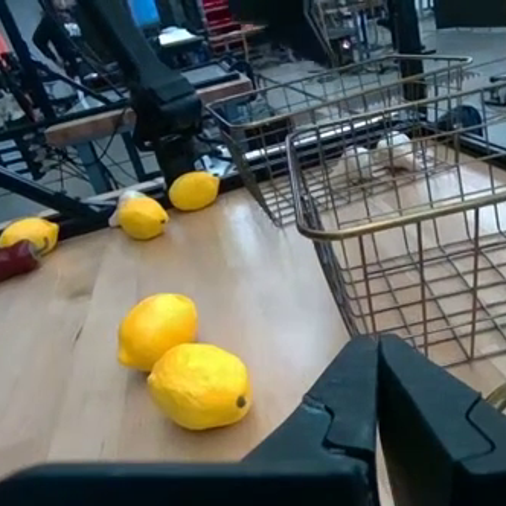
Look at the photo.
The left/right displacement of the yellow lemon at (198, 386) relative to the tool tip is 8cm left.
To aim directly at the yellow lemon at (198, 386), the end effector must shift, in its own camera frame, down.
